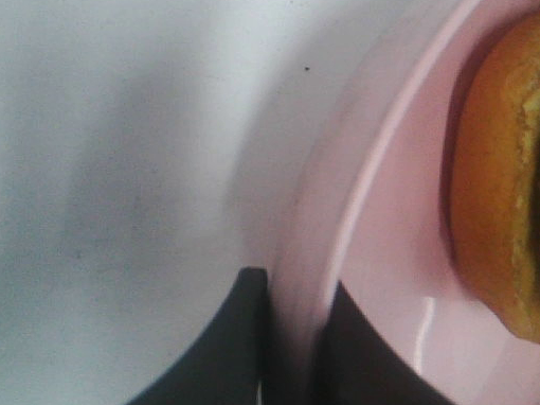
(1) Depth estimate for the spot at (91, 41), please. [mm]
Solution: 127 millimeters
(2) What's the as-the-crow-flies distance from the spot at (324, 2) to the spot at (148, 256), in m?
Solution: 0.094 meters
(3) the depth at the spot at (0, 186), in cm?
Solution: 12.5 centimeters
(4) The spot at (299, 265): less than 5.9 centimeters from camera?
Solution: no
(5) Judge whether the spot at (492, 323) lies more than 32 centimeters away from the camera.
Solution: no
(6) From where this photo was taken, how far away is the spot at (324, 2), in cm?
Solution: 16.4 centimeters
